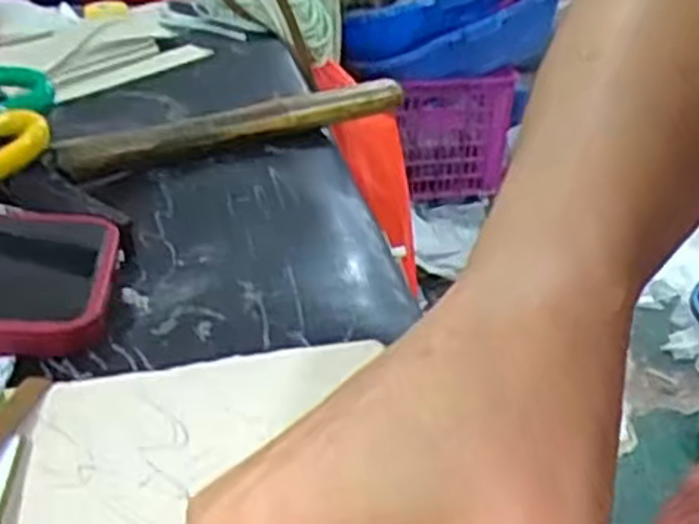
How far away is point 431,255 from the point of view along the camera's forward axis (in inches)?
76.36

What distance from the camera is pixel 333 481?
15.5 cm

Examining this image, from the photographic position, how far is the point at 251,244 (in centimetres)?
40.5

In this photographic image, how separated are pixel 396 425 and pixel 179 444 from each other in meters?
0.122

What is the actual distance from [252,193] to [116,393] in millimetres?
184

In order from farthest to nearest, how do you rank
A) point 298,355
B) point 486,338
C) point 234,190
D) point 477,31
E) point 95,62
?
point 477,31, point 95,62, point 234,190, point 298,355, point 486,338

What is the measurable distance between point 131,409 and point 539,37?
84.87 inches

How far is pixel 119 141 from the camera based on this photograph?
0.457 metres

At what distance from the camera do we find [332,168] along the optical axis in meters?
0.490

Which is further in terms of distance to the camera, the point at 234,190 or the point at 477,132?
the point at 477,132

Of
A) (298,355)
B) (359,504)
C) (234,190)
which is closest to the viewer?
(359,504)

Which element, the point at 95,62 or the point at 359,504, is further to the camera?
the point at 95,62

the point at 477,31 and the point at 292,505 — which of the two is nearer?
the point at 292,505

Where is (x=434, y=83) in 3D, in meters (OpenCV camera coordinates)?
(0.193, -0.405, 2.107)

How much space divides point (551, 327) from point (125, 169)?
1.066ft

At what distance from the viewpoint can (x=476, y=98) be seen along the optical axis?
86.96 inches

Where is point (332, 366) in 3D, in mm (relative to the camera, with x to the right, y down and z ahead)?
(-5, 34, 300)

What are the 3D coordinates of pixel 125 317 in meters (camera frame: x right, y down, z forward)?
(-0.085, 0.021, 0.358)

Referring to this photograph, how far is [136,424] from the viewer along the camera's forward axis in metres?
0.273

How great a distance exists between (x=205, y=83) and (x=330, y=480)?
47.0cm

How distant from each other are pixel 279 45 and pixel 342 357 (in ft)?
1.370

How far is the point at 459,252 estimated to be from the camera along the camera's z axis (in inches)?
75.16

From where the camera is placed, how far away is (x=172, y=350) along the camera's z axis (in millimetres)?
345
